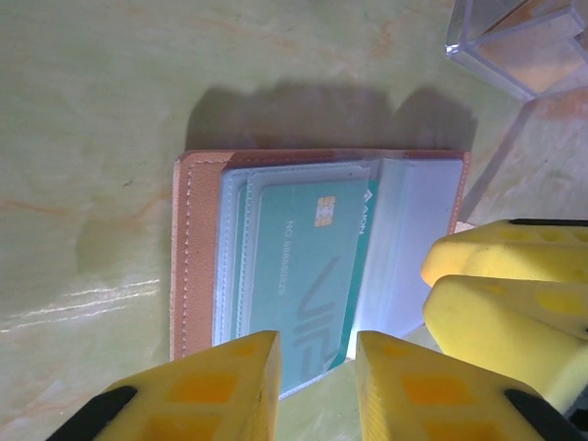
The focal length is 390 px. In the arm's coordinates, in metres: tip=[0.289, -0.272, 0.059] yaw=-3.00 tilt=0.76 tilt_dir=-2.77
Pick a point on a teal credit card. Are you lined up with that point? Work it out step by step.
Teal credit card: pixel (299, 265)
Going straight down, the gripper lands at: (240, 271)
Offset right in the picture ≈ 0.022 m
Offset up in the picture ≈ -0.005 m
Picture right, in the arm's axes = (cos(yaw), sin(yaw)) = (cos(-3.00), sin(-3.00)) = (-0.990, -0.141)
Picture up, in the arm's axes = (-sin(yaw), cos(yaw)) = (0.141, -0.990)
Move = offset right × picture right + offset up × picture up = 0.022 × (-0.990, -0.141) + (-0.005) × (0.141, -0.990) = (-0.022, 0.002) m
Goal = tip + move = (0.289, -0.272) + (-0.022, 0.002) = (0.267, -0.270) m
Distance to move = √((-0.022)² + 0.002²) = 0.022 m
Lined up (within 0.02 m)? 0.022 ≥ 0.02, so no
